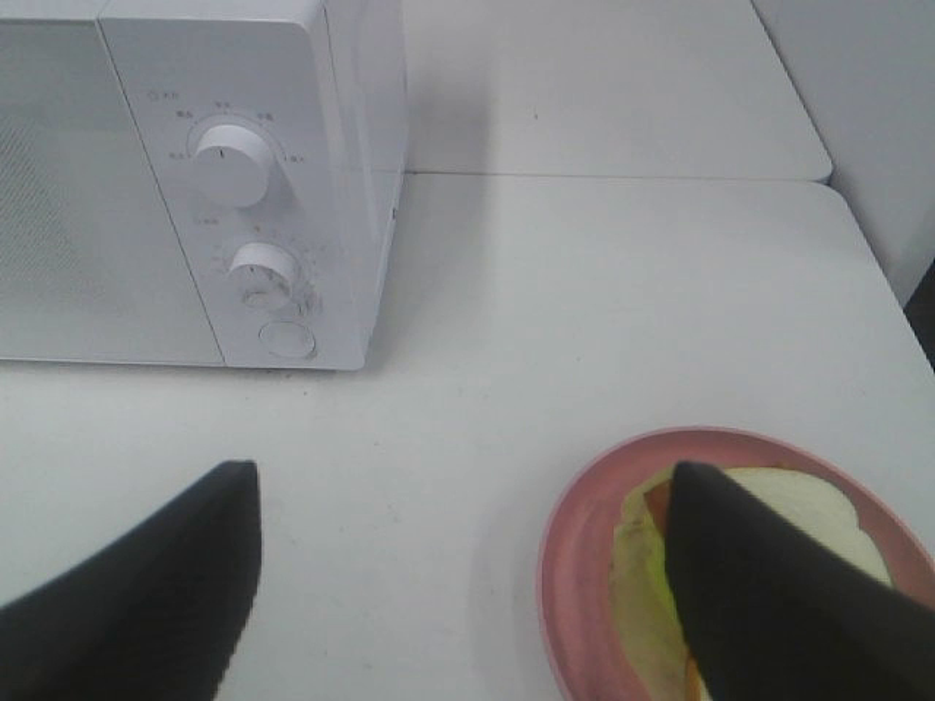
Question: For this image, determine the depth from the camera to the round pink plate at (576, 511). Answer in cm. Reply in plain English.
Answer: The round pink plate at (576, 511) is at a depth of 41.8 centimeters.

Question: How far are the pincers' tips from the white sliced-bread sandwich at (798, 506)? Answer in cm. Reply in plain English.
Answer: The white sliced-bread sandwich at (798, 506) is located 32.0 centimeters from the end effector's fingertips.

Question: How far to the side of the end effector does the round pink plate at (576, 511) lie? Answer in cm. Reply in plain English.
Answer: The lateral move that lines the hand up with the round pink plate at (576, 511) is 6.7 centimeters right.

